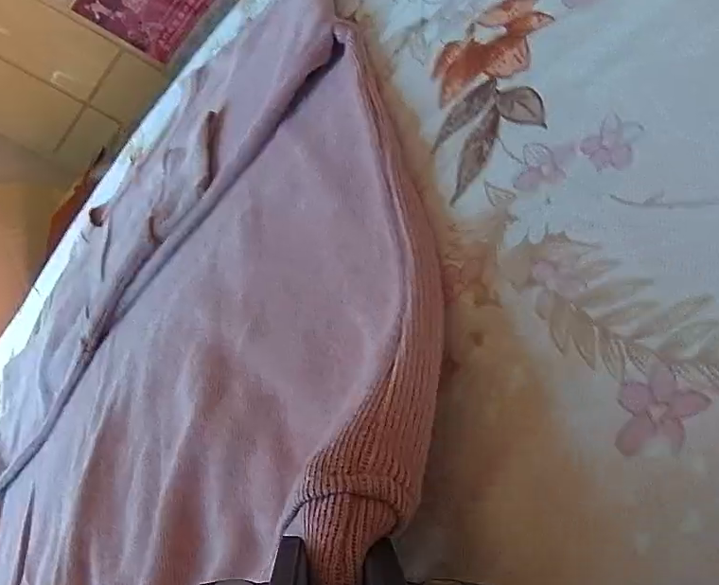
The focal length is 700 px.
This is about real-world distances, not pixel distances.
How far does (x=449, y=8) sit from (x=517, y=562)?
24.5 cm

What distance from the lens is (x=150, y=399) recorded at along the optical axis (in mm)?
353

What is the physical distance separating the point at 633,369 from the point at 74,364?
1.472ft

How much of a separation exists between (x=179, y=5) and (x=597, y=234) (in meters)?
2.712

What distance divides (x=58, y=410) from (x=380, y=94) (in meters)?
0.354

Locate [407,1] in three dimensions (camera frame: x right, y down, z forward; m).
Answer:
(0.025, -0.152, 0.345)

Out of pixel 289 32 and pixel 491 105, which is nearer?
pixel 491 105

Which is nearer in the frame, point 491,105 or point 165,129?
point 491,105

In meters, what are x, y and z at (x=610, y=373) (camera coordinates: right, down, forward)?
(0.059, 0.018, 0.157)

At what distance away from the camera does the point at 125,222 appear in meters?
0.572

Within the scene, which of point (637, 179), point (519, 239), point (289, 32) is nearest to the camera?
point (637, 179)

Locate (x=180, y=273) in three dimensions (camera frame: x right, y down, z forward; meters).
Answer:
(-0.106, -0.013, 0.410)

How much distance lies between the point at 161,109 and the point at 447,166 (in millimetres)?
532

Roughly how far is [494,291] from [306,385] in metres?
0.078

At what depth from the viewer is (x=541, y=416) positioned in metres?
0.167

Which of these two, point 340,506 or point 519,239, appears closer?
point 340,506

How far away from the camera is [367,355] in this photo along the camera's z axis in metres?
0.224

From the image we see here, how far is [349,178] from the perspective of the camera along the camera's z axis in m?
0.295

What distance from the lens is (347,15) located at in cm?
40.8

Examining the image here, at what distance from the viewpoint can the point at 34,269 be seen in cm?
214.7

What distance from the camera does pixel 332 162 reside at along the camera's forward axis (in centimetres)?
31.5

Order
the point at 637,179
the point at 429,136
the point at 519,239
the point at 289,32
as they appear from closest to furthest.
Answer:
1. the point at 637,179
2. the point at 519,239
3. the point at 429,136
4. the point at 289,32

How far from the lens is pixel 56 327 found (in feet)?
2.042
